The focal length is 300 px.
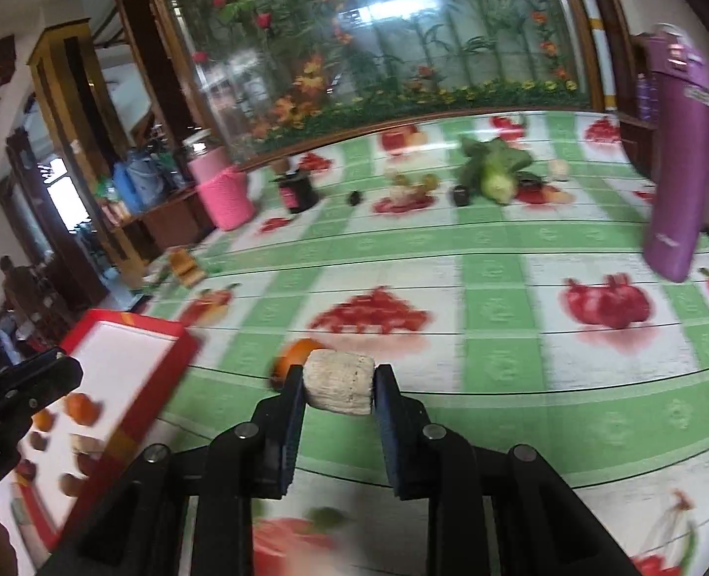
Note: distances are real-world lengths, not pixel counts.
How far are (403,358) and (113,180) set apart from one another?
6.922 ft

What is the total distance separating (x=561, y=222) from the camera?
0.862 ft

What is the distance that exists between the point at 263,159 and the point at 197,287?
109.6cm

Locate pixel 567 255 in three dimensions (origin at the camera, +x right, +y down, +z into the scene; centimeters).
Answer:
(19.2, -3.1, 22.3)

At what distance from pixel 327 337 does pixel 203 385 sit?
0.11 metres

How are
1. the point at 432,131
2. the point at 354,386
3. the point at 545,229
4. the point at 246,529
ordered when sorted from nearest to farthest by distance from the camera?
1. the point at 246,529
2. the point at 354,386
3. the point at 545,229
4. the point at 432,131

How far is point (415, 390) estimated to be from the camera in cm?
17.2

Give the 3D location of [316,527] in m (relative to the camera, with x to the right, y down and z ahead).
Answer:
(-0.017, 0.119, 0.116)

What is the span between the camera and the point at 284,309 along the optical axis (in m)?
0.27

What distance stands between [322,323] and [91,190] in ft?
7.33

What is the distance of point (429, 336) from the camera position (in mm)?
201

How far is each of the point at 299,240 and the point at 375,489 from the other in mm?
309

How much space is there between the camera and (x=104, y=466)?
139mm

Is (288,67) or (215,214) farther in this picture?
(288,67)

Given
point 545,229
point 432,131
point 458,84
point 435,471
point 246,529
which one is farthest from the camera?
point 458,84

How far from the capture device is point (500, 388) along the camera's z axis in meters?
0.15

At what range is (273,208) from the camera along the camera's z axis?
0.52 metres

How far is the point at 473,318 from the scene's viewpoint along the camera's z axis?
0.662ft

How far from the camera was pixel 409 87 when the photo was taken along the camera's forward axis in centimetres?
103.8

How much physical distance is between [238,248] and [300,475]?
0.35 metres

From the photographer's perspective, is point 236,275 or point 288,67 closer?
point 236,275

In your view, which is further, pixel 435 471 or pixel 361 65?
pixel 361 65

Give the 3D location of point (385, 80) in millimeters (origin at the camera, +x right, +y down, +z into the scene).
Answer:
(140, -856, 1041)
